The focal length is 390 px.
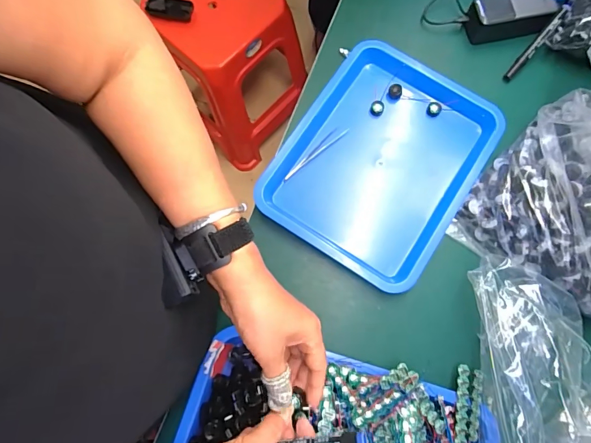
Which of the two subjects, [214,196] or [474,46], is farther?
[474,46]

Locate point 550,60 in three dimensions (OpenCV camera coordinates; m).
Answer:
(0.419, -0.264, 0.612)

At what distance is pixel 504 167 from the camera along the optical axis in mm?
518

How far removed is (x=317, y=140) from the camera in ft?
1.934

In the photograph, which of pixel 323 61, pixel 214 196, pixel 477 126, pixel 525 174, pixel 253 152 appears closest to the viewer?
pixel 214 196

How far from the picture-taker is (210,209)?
1.027ft

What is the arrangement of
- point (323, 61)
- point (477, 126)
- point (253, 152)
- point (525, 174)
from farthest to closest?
point (253, 152), point (323, 61), point (477, 126), point (525, 174)

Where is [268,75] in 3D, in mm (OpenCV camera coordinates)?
(-96, -527, 1409)

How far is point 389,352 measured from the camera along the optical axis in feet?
1.698

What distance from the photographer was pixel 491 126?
22.41 inches

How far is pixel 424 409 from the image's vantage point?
0.454 metres

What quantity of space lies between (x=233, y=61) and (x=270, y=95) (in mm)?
484

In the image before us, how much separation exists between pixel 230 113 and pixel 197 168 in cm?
80.8

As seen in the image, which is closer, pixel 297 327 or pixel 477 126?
pixel 297 327

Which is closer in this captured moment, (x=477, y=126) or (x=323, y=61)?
(x=477, y=126)

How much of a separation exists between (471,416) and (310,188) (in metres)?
0.367

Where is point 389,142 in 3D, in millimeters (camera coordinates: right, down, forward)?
(145, -122, 590)

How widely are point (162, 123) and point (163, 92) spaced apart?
23 millimetres

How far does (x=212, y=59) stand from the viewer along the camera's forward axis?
3.117ft

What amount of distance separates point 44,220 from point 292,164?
0.417 m

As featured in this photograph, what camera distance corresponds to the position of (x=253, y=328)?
0.322 meters

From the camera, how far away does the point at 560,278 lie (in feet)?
1.567

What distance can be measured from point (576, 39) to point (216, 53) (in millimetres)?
740
